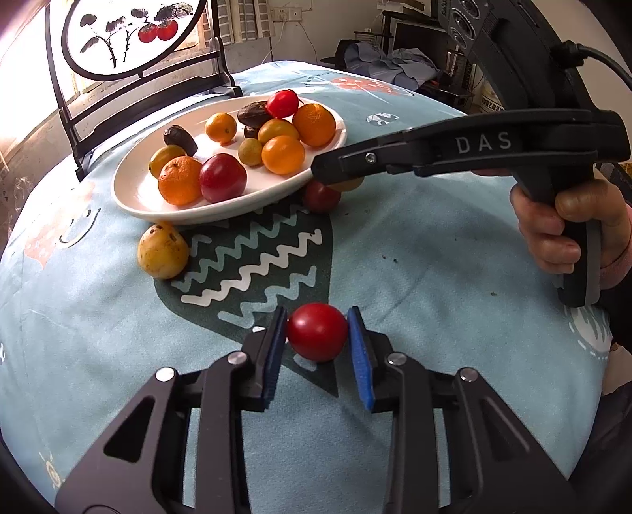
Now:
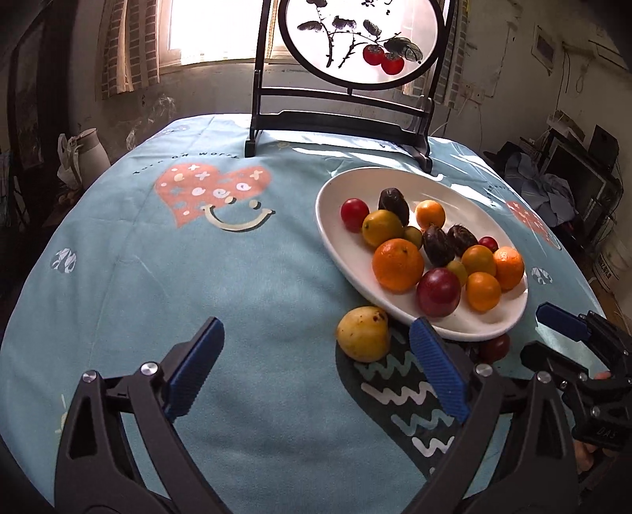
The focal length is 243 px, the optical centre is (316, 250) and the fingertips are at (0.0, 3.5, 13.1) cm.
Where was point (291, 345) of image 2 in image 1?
[121, 296]
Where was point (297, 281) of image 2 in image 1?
[118, 247]
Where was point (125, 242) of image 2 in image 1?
[20, 306]
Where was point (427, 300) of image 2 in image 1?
[207, 191]
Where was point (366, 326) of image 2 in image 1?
[147, 242]
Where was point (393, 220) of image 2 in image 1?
[172, 150]
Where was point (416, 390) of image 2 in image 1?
[237, 278]
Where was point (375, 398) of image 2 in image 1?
[197, 304]
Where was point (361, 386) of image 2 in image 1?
[181, 299]
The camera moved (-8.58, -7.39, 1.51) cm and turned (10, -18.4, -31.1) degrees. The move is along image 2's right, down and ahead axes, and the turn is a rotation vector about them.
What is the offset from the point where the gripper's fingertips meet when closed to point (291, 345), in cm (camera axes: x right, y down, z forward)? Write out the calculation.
Same point in image 1: (121, 296)
Lens distortion: too large to triangulate
Depth ≈ 16.2 cm
Right of the camera ≈ -1.7 cm
Down from the camera ≈ 6.7 cm
Offset = (right, down, depth) - fingertips = (-1.7, 6.7, 16.2) - (0.0, 3.5, 13.1) = (-1.7, 3.2, 3.1) cm
Is that point where the fingertips would close? no
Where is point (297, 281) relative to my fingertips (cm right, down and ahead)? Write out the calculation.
Same point in image 1: (118, 247)
Lens distortion: too large to triangulate
Depth ≈ 20.3 cm
Right of the camera = (x - centre x) · depth / focal length = (297 - 316) · 20.3 / 243 = -1.6 cm
Down from the camera = (y - centre y) · depth / focal length = (281 - 250) · 20.3 / 243 = 2.6 cm
Offset = (right, down, depth) - fingertips = (-1.6, 2.6, 20.3) - (0.0, 3.5, 13.1) = (-1.6, -0.9, 7.2) cm
Is that point where the fingertips would close? no
